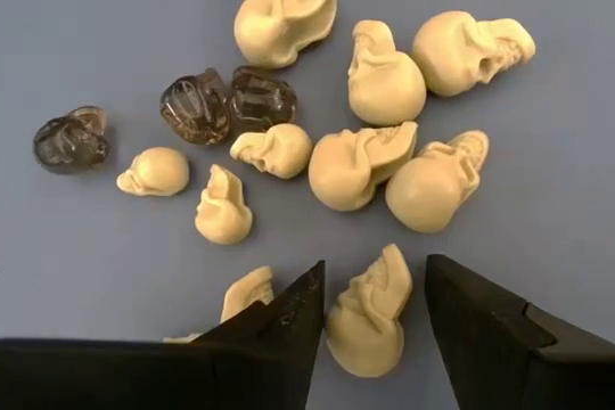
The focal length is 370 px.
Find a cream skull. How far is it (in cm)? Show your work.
Location: (467, 49)
Opposite edges: (421, 69), (516, 22)
Size in pixels = sqrt((516 - 421)^2 + (69 - 22)^2) = 106 px
Physical size: about 2.9 cm
Distance from the camera = focal length * physical size / size in pixels = 370 * 2.9 / 106 = 10.1 cm
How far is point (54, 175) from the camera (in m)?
0.129
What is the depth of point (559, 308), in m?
0.100
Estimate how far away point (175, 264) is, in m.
0.117
